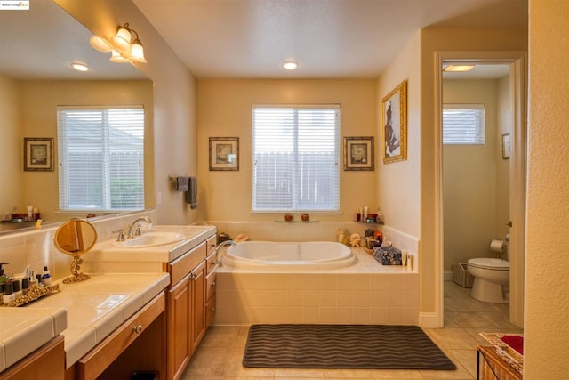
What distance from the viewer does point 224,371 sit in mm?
1787

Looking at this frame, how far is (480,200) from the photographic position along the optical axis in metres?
3.38

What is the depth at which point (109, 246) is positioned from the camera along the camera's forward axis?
1558 millimetres

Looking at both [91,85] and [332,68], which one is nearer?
[91,85]

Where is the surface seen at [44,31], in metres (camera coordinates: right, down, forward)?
(-1.20, -0.79, 1.33)

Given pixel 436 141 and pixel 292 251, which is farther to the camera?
pixel 292 251

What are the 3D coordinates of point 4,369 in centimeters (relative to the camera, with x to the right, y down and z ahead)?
(-58, 37, 55)

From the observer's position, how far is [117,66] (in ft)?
5.93

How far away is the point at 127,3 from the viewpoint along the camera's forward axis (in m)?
1.92

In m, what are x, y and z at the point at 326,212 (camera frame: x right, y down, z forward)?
(0.55, 0.29, 3.47)

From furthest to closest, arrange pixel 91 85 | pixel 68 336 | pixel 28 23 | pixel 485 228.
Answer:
pixel 485 228 → pixel 91 85 → pixel 28 23 → pixel 68 336

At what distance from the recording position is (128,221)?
1956mm

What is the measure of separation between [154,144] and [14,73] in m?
1.11

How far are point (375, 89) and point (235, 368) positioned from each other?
3.34 meters

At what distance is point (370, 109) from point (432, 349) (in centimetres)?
266

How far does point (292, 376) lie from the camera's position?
174 centimetres

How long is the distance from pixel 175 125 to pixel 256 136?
1061mm

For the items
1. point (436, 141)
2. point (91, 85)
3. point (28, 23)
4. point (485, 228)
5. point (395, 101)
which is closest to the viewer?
point (28, 23)

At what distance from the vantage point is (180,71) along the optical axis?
285 centimetres

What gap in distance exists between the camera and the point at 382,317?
2359 mm

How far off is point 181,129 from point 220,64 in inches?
33.4

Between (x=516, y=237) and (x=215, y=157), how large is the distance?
3.24 m

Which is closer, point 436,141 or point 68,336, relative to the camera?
point 68,336
